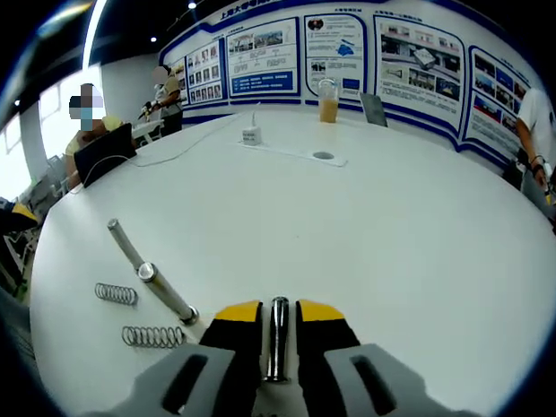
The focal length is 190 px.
- What's the depth to pixel (167, 83) in inches?
- 61.7 in
- Please tell me the depth of the standing pins located at (125, 243) as seen from the camera. [inches]
- 4.7 in
- is pixel (334, 184) nearer to camera compared to pixel (407, 221)
Return a boolean.
- False
- Compare the depth of pixel (157, 231) and pixel (363, 309); which is closer to the camera?
- Pixel (363, 309)
- Which of pixel (272, 166) and pixel (167, 310) is at the greater distance from the camera?
- Pixel (272, 166)
- How much distance lies between the standing pins located at (125, 243) and pixel (157, 231), point to point in inches?
- 2.7 in
- Checking: how far is pixel (363, 309) from pixel (167, 310) in inches?
- 5.8 in
